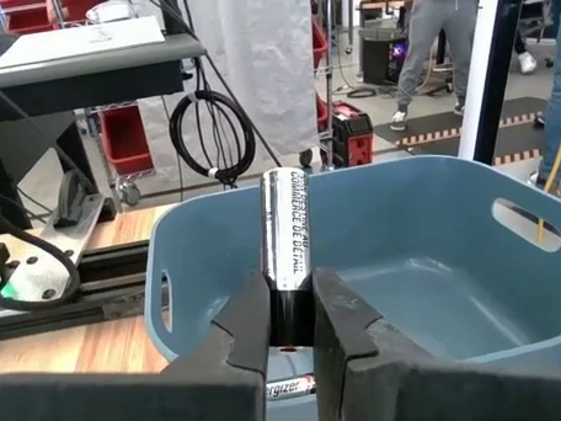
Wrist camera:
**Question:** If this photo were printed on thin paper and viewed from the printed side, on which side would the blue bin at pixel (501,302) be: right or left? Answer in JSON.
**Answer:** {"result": "right"}

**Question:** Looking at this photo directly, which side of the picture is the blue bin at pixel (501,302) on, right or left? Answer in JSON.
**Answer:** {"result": "right"}

